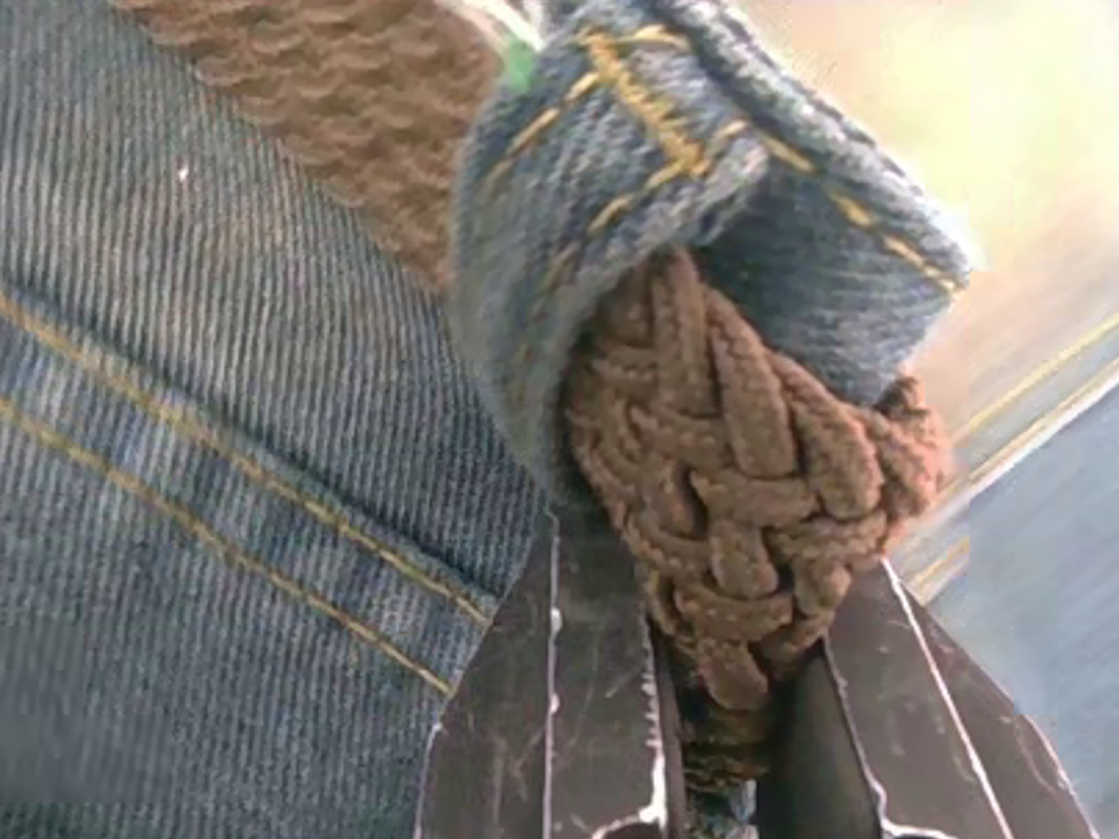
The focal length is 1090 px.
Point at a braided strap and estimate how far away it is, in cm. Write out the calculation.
Position in the image: (746, 485)
Endpoints: (568, 431), (837, 602)
Apparent span = sqrt((837 - 568)**2 + (602 - 431)**2) = 319 px
Real span ~ 2.2 cm
Depth = focal length * real span / apparent span = 1090 * 2.2 / 319 = 7.5 cm
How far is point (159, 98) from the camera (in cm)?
10.0
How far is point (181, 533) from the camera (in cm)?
9.8
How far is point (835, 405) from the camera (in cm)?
6.9
